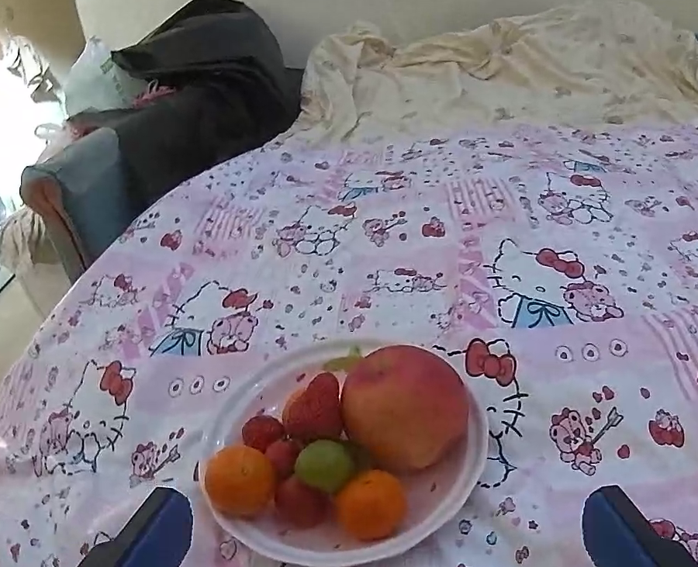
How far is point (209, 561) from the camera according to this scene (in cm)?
25.6

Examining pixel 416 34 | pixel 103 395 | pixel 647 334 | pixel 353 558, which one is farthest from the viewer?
pixel 416 34

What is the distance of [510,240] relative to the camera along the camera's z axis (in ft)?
1.57

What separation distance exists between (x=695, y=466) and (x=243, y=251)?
0.51 meters

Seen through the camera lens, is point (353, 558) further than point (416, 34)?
No

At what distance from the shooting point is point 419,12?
4.615 feet

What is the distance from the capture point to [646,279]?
38.5 centimetres

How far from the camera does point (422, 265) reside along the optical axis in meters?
0.49

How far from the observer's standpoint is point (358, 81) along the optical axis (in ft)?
4.39

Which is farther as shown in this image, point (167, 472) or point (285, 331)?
point (285, 331)

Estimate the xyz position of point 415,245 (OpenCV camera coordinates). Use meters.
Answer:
(0.072, -0.043, 0.526)

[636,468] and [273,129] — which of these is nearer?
[636,468]

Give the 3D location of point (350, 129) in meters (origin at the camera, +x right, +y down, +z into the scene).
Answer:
(-0.001, -0.364, 1.094)

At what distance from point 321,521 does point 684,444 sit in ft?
0.80

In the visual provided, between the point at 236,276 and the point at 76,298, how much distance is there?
0.20 meters

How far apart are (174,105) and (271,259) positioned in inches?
21.99

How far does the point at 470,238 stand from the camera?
505 mm

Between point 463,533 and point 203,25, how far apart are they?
1.38 metres

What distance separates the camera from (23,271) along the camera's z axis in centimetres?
80.8

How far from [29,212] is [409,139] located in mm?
781

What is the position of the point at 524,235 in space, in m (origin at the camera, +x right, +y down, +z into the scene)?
(0.186, -0.055, 0.488)

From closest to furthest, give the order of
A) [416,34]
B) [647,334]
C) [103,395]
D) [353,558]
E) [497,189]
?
[353,558] → [647,334] → [103,395] → [497,189] → [416,34]

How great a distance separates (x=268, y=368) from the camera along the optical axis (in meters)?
0.38
